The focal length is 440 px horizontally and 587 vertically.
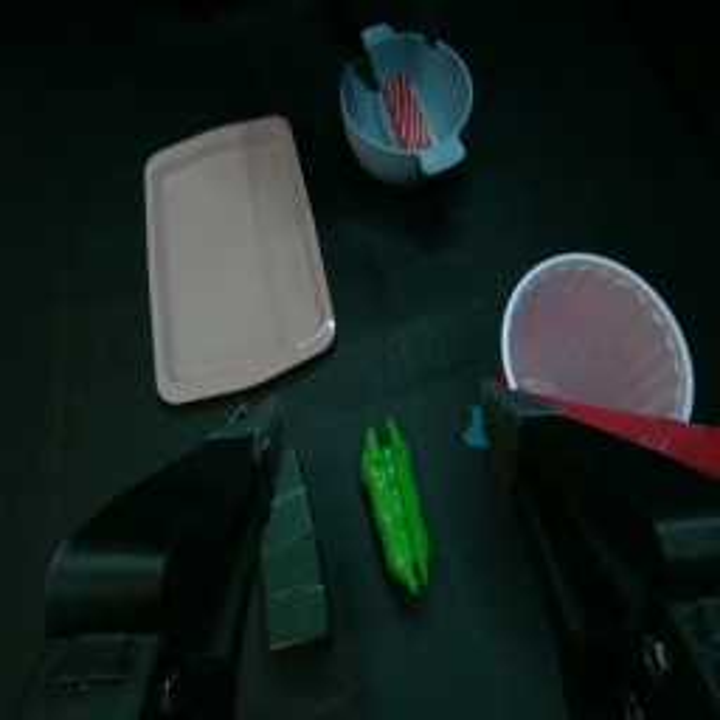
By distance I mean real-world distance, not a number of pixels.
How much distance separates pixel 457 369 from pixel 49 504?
1.064 feet

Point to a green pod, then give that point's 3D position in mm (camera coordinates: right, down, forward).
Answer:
(395, 507), at (22, 76, 300)

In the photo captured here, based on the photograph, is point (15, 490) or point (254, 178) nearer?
point (15, 490)

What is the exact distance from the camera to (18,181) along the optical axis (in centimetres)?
45.4

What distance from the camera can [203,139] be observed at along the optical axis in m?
0.457

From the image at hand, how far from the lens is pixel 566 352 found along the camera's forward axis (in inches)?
11.92

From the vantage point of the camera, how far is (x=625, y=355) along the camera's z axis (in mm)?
273

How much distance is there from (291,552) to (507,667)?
0.151m

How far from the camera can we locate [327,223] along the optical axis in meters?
0.424

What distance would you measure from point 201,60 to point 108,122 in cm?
11.9

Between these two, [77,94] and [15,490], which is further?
[77,94]

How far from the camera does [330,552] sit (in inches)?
12.29

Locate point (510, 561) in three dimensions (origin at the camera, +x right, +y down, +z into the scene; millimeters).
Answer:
(104, 107, 307)

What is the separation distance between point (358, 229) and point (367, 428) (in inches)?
5.99

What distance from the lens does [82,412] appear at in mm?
356

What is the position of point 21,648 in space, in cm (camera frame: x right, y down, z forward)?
(-22.9, 14.6, 29.4)

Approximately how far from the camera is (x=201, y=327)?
0.381m

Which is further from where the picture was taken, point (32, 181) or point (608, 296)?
point (32, 181)
